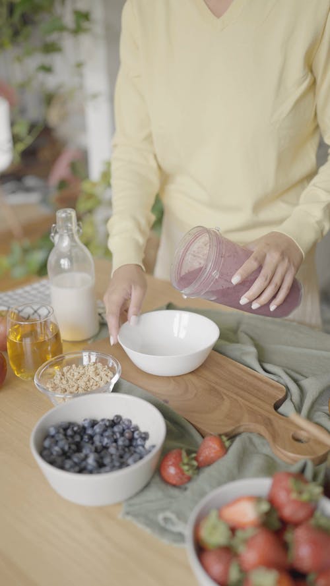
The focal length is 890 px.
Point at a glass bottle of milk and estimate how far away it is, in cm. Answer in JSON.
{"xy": [72, 280], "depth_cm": 129.2}
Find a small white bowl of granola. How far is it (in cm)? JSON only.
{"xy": [77, 375], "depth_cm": 111.4}
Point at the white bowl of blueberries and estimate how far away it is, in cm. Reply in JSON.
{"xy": [99, 447], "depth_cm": 97.1}
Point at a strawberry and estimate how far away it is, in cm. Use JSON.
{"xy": [249, 513], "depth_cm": 83.3}
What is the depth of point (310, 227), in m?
1.236
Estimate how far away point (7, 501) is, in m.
0.969
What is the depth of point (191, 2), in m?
1.296
